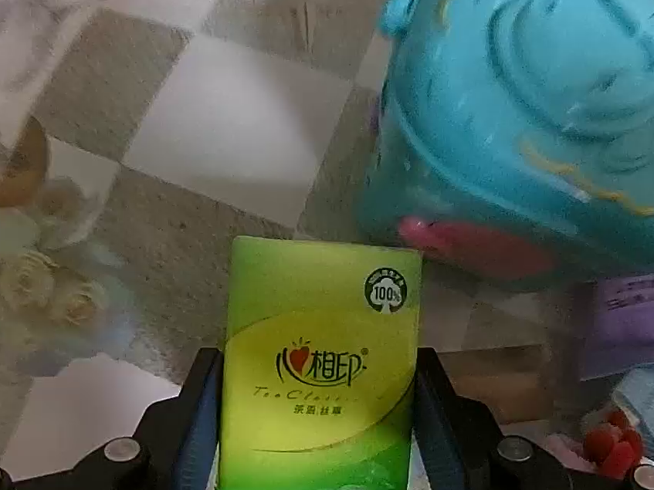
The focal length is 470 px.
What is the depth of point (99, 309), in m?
0.135
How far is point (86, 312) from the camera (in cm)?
13.5
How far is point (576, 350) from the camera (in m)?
0.140
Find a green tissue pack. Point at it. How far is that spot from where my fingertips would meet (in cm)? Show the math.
Where the fingertips would meet: pixel (311, 362), depth ≈ 13.1 cm
Green tissue pack: pixel (320, 355), depth ≈ 10.4 cm
Forward = object depth − fingertip depth = 10.4 − 13.1 = -2.7 cm
Right of the fingertips ≈ 0.2 cm
Down from the fingertips ≈ -0.9 cm
Total distance = √(forward² + right² + down²) = √((-2.7)² + 0.2² + (-0.9)²) = 2.9 cm
